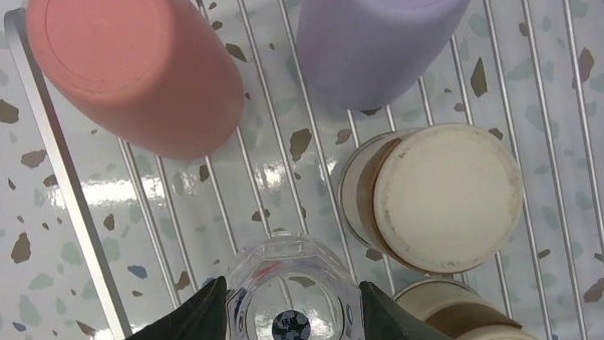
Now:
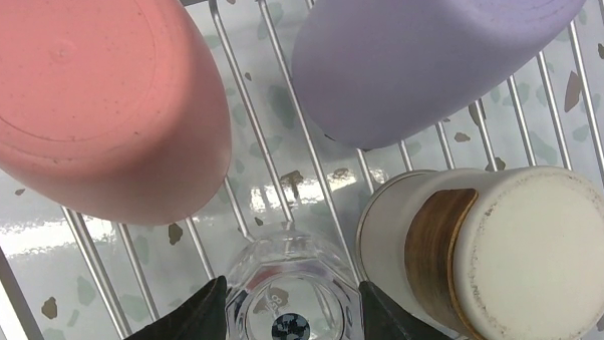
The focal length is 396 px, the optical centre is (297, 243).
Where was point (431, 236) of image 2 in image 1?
[368, 175]
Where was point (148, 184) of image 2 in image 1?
[152, 115]
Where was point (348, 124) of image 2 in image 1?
[331, 87]
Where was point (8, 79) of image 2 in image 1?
[69, 43]
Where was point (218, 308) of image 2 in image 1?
on the gripper
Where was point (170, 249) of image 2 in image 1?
[200, 185]
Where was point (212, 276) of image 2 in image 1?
[230, 210]
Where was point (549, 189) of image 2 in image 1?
[457, 141]
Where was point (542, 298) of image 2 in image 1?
[444, 228]
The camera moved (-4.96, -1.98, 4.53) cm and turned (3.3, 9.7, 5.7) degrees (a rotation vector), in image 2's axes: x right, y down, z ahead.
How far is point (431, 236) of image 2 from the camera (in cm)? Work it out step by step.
Same point in image 1: (368, 175)
Lens distortion: small
Corrected for the turn = (368, 175) rotated by (-3.3, -9.7, -5.7) degrees = (294, 196)
Disparity in x = 294 − 431 = -137 px
Pixels from centre = 294 − 297 = -3 px
Depth = (focal length × move right − pixels from centre × move ahead) ÷ disparity = (396 × (-4.96) − (-3) × 4.53) ÷ (-137) = (-1964.16 − (-13.59)) ÷ (-137) = -1950.57 ÷ (-137) = 14.2 cm
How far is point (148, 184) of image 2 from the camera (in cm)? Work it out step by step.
Same point in image 1: (152, 115)
Lens distortion: small
Corrected for the turn = (152, 115) rotated by (-3.3, -9.7, -5.7) degrees = (61, 150)
Disparity in x = 61 − 148 = -87 px
Pixels from centre = 61 − 297 = -236 px
Depth = (focal length × move right − pixels from centre × move ahead) ÷ disparity = (396 × (-4.96) − (-236) × 4.53) ÷ (-87) = (-1964.16 − (-1069.08)) ÷ (-87) = -895.08 ÷ (-87) = 10.3 cm
